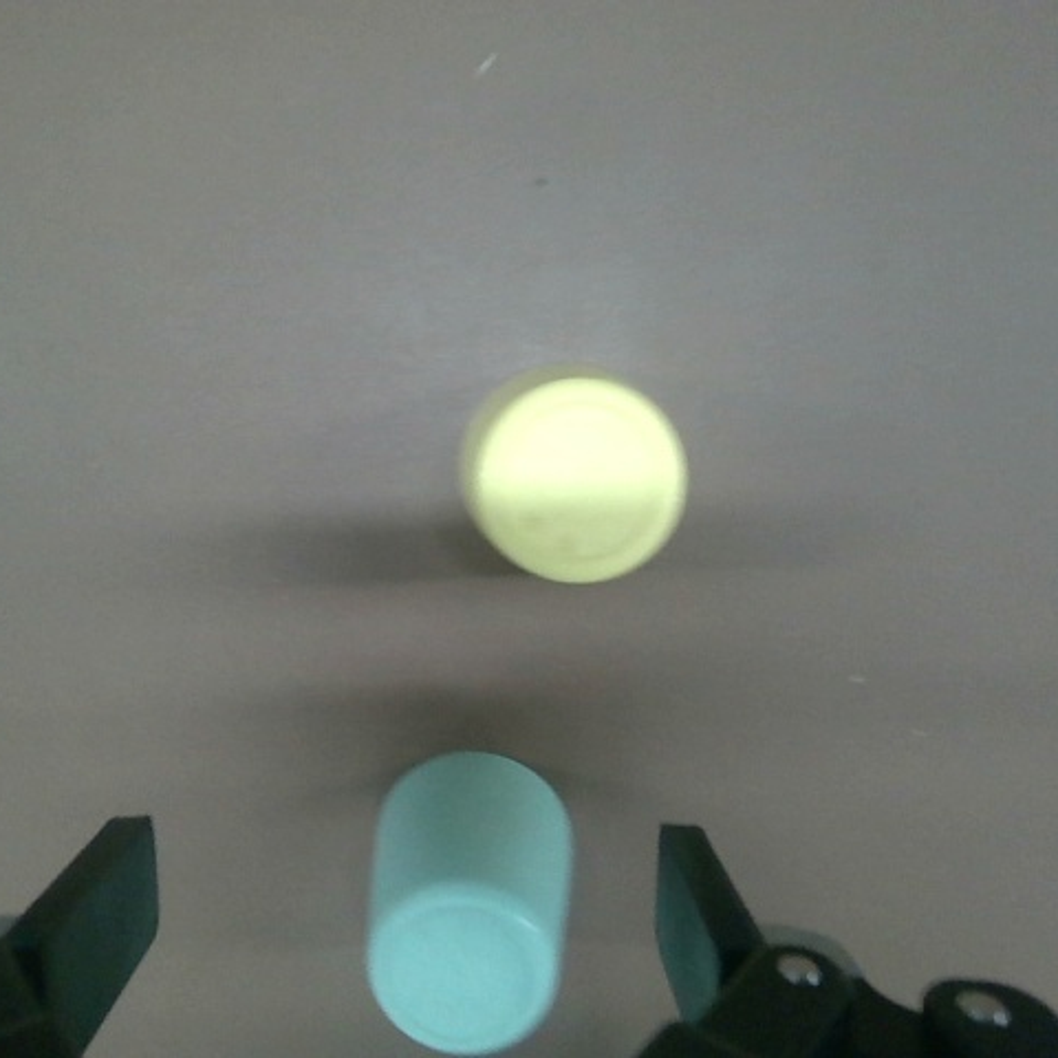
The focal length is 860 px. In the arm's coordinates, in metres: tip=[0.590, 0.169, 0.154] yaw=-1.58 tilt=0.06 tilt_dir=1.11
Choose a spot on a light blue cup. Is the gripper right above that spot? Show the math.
Light blue cup: at (472, 869)
Spot straight below the gripper: (461, 652)
Error right in the picture ≈ 0.006 m
Error up in the picture ≈ -0.050 m
Picture right, in the arm's axes = (cos(yaw), sin(yaw)) = (cos(-1.58), sin(-1.58)) = (-0.009, -1.000)
Picture up, in the arm's axes = (-sin(yaw), cos(yaw)) = (1.000, -0.009)
Move = error right × picture right + error up × picture up = 0.006 × (-0.009, -1.000) + (-0.050) × (1.000, -0.009) = (-0.050, -0.006) m
Target = tip + move = (0.590, 0.169) + (-0.050, -0.006) = (0.540, 0.163) m
Length of the move = √((-0.050)² + (-0.006)²) = 0.050 m
Lined up (within 0.02 m)? 0.050 ≥ 0.02, so no
